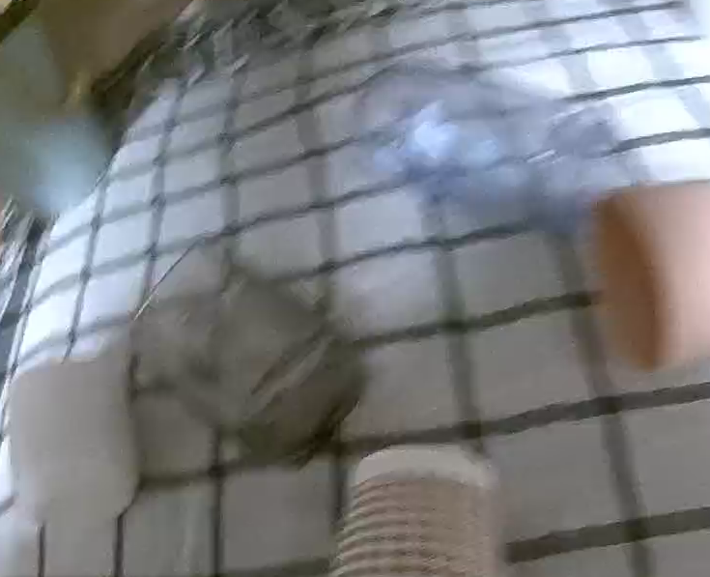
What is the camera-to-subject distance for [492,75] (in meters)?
0.375

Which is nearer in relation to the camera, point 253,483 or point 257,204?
point 253,483

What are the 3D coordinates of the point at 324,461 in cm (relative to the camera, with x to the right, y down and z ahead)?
(-1.4, 7.3, 24.6)

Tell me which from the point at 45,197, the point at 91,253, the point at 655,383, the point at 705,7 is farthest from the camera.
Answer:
the point at 45,197

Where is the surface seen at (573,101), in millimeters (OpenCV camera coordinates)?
(127, -120, 337)

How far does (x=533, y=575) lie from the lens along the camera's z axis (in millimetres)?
189

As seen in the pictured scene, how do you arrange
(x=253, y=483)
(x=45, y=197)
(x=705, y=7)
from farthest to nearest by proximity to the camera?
1. (x=45, y=197)
2. (x=705, y=7)
3. (x=253, y=483)

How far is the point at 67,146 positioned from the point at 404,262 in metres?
0.308

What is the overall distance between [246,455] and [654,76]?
32.9 cm

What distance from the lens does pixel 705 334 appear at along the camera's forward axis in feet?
0.588

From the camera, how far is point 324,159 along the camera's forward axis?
1.218ft

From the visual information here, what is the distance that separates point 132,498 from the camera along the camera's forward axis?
0.863 ft

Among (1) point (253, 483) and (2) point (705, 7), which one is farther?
(2) point (705, 7)

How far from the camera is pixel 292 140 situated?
397mm

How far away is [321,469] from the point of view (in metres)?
0.245

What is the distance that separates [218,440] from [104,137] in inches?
12.92

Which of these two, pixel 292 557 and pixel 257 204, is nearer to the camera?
pixel 292 557

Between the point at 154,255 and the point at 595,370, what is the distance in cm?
27.8

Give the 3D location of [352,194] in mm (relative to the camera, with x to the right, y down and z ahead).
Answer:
(-2, -54, 342)

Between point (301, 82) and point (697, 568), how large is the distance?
1.345ft

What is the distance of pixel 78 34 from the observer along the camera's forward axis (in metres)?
0.441

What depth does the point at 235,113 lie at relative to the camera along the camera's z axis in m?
0.448

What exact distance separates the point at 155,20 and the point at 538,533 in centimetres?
52.0
